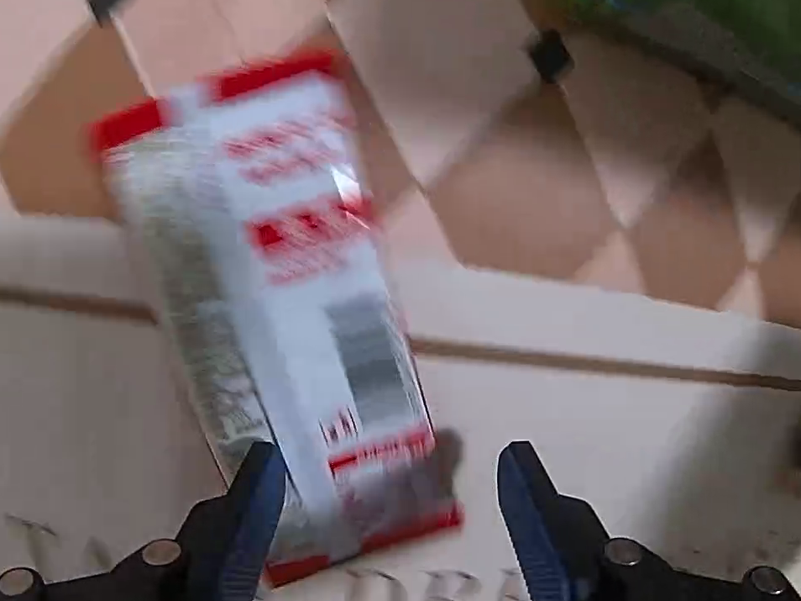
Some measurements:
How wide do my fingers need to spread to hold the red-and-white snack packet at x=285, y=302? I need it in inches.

2 in

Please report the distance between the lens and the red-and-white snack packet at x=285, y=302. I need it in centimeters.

10 cm

